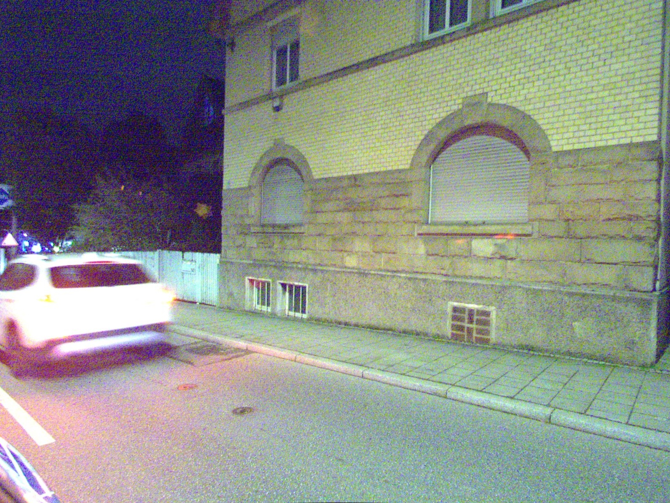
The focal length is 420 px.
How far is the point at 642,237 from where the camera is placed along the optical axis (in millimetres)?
4979

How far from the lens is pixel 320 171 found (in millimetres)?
8602

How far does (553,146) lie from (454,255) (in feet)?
6.70

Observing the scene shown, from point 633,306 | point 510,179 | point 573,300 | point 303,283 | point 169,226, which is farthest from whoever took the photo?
point 169,226

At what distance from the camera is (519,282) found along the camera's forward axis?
5.87 meters

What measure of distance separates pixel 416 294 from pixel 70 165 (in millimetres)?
32752

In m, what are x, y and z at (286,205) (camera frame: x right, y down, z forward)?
(-1.11, -1.03, 9.64)

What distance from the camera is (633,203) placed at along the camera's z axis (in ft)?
16.3

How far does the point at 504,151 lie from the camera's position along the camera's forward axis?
6.28 meters

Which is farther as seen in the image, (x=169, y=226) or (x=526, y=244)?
(x=169, y=226)

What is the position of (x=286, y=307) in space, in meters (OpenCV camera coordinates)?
(-1.10, 1.23, 9.54)

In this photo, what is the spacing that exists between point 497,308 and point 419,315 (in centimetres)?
133

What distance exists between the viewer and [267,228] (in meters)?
9.68

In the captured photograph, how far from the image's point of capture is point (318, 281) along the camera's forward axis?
28.0 ft

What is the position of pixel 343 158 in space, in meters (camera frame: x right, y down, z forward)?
(0.16, -1.78, 8.19)

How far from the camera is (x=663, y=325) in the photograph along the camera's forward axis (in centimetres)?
478

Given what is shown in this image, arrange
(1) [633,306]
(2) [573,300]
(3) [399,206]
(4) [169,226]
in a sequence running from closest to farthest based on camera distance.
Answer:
1. (1) [633,306]
2. (2) [573,300]
3. (3) [399,206]
4. (4) [169,226]

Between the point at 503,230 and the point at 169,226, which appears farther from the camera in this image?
the point at 169,226

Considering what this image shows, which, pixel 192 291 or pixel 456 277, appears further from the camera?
pixel 456 277

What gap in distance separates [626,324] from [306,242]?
5716 mm

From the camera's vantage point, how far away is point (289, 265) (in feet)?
29.9

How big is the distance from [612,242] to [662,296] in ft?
2.61

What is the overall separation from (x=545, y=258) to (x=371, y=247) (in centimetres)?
300
